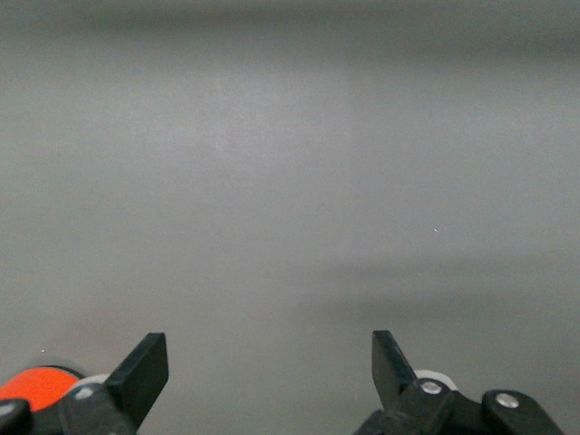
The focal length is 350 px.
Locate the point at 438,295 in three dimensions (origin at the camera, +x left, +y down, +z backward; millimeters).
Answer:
(-244, 125, -588)

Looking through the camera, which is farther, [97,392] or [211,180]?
[211,180]

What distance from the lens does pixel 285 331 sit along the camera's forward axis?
1.982 ft

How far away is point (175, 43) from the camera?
1.816 feet

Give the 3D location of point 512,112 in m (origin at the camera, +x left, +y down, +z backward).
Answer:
(-0.348, -0.172, -0.551)

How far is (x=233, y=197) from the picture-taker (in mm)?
580

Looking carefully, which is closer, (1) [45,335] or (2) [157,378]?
(2) [157,378]

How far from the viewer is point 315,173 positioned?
572mm

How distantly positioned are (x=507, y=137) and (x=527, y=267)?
0.218 m

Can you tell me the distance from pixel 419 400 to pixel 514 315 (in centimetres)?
60.3

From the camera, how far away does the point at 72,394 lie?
109 millimetres

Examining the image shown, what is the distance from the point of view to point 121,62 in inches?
22.03

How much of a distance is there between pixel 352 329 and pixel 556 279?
0.349 metres

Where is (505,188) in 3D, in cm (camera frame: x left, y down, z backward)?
(-34.4, -5.4, -56.5)

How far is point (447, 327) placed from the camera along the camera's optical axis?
0.594 m

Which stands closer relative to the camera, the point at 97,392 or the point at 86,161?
the point at 97,392

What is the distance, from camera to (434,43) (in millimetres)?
542

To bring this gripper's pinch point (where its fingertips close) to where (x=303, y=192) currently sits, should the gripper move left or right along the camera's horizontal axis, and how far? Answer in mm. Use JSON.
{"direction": "right", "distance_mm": 27}

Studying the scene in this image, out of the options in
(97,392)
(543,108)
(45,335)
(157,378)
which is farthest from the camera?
(45,335)

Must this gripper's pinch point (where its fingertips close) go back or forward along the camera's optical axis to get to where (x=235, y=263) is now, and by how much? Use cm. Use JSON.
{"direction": "forward", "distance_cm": 42.9}

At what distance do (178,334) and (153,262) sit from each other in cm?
13.5

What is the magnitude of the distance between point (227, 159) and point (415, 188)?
0.310 meters

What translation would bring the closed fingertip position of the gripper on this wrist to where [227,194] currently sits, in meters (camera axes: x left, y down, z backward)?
(0.097, -0.107, -0.416)

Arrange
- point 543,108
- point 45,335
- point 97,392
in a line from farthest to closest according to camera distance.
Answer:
point 45,335, point 543,108, point 97,392

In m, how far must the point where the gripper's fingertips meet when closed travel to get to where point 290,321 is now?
0.451

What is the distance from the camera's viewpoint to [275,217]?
0.582m

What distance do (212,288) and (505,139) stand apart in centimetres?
53.8
